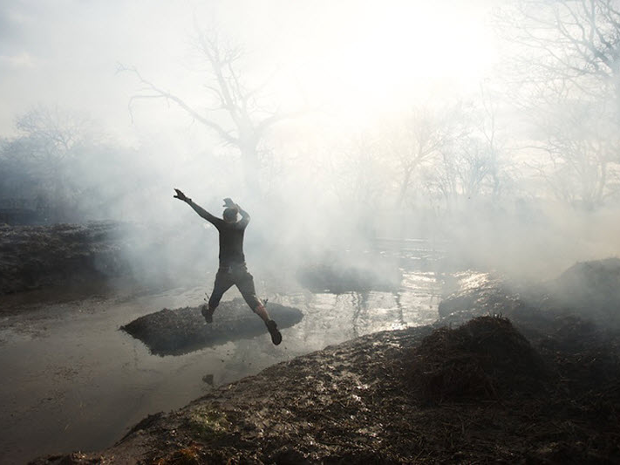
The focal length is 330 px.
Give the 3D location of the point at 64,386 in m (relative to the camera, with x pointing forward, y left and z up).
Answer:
(4.64, 3.43, -2.15)

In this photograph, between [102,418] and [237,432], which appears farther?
[102,418]

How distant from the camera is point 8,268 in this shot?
10.6m

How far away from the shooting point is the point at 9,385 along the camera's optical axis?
4645 millimetres

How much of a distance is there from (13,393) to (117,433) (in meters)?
1.99

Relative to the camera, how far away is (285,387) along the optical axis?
4.26 m

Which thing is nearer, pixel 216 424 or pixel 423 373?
pixel 216 424

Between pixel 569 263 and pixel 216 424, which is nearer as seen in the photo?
pixel 216 424

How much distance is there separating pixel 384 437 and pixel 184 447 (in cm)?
181

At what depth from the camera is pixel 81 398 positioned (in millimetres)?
4338

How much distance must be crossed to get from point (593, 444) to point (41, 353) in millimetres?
7577

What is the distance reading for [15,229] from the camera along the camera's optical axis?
43.1 ft

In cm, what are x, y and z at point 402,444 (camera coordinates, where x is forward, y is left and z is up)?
(304, -84, -194)

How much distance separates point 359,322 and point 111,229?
1323 centimetres

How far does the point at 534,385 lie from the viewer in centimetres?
402

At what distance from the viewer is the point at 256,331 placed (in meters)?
6.97

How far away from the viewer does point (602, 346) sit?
4.73 metres

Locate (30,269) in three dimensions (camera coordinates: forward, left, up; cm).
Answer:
(1117, 941, -124)

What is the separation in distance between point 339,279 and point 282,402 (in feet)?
25.9

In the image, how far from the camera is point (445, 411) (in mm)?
3578

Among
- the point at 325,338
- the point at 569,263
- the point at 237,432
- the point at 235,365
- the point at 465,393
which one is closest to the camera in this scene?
the point at 237,432

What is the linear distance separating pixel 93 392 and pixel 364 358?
384 centimetres

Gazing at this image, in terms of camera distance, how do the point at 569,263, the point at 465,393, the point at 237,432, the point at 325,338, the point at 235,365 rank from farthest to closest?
the point at 569,263 → the point at 325,338 → the point at 235,365 → the point at 465,393 → the point at 237,432
